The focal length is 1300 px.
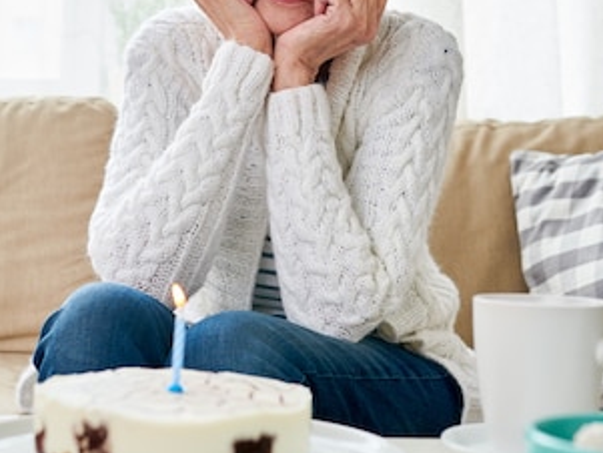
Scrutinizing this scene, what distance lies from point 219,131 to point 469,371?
46 cm

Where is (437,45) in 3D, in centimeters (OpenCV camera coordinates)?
(19, -25, 183)

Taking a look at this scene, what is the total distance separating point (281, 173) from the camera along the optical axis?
1.71m

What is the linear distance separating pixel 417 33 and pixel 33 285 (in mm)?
825

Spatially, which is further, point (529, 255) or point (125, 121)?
point (529, 255)

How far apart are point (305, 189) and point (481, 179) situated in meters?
0.71

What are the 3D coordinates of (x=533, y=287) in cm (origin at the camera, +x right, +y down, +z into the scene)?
(38, 10, 220)

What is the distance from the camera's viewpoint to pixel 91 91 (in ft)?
9.93

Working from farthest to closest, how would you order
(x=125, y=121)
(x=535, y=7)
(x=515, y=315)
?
(x=535, y=7)
(x=125, y=121)
(x=515, y=315)

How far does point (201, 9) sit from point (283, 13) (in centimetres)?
12

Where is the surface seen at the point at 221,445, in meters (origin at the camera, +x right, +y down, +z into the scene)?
(-0.05, 0.14, 0.82)

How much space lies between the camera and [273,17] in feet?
6.11

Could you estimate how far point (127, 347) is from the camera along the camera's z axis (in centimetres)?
141

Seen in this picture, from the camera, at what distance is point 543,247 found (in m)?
2.19

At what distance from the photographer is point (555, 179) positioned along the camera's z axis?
7.38 feet

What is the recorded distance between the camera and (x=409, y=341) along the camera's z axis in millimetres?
1742

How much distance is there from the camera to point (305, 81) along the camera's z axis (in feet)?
5.87

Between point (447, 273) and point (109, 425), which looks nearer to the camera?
point (109, 425)

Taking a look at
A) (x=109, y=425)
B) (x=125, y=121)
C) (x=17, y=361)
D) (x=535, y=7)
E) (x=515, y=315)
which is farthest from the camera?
(x=535, y=7)

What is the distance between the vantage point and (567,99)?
124 inches

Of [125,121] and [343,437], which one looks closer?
[343,437]

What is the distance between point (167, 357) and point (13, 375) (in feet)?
2.00

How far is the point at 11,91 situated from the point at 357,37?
1408 millimetres
